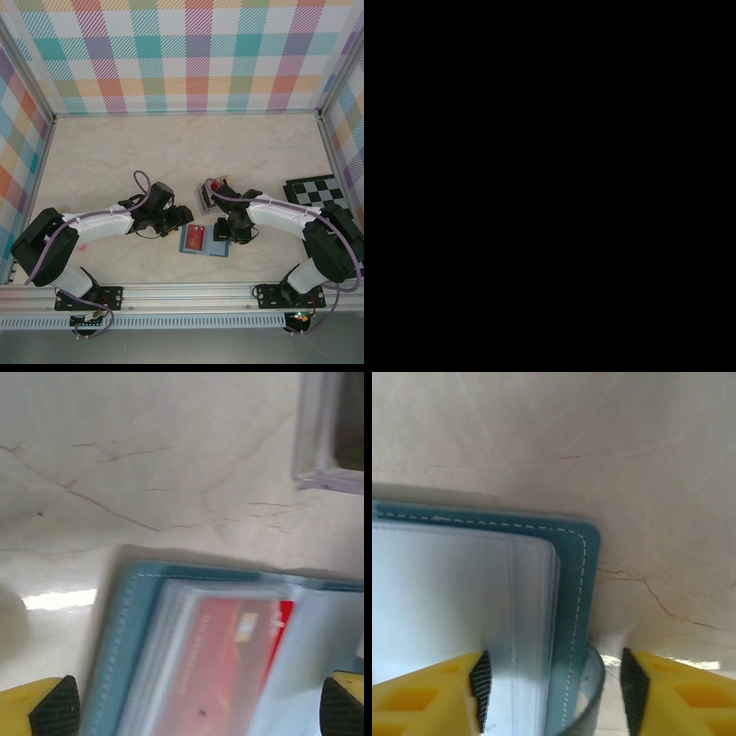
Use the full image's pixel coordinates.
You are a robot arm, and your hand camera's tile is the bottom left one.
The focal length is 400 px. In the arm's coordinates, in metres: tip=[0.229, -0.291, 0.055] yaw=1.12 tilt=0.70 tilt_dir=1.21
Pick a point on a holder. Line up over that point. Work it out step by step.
Holder: pixel (116, 649)
Where the gripper would land: (126, 635)
Error right in the image: about -0.004 m
Error up in the image: about -0.004 m
Image right, in the arm's axes = (cos(yaw), sin(yaw)) = (cos(1.12), sin(1.12)) = (0.436, 0.900)
Image up, in the arm's axes = (-sin(yaw), cos(yaw)) = (-0.900, 0.436)
Move = error right * image right + error up * image up = -0.004 * (0.436, 0.900) + (-0.004) * (-0.900, 0.436) = (0.002, -0.005) m
New position = tip + move = (0.229, -0.291) + (0.002, -0.005) = (0.231, -0.296) m
Length of the move = sqrt(0.002^2 + (-0.005)^2) = 0.005 m
Lined up before the move (within 0.02 m)? 0.005 < 0.02, so yes
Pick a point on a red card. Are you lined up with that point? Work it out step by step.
Red card: pixel (223, 669)
Where the gripper would land: (126, 635)
Error right in the image: about 0.030 m
Error up in the image: about -0.023 m
Image right, in the arm's axes = (cos(yaw), sin(yaw)) = (cos(1.12), sin(1.12)) = (0.436, 0.900)
Image up, in the arm's axes = (-sin(yaw), cos(yaw)) = (-0.900, 0.436)
Move = error right * image right + error up * image up = 0.030 * (0.436, 0.900) + (-0.023) * (-0.900, 0.436) = (0.034, 0.017) m
New position = tip + move = (0.229, -0.291) + (0.034, 0.017) = (0.263, -0.274) m
Length of the move = sqrt(0.034^2 + 0.017^2) = 0.038 m
Lined up (within 0.02 m)? 0.038 >= 0.02, so no
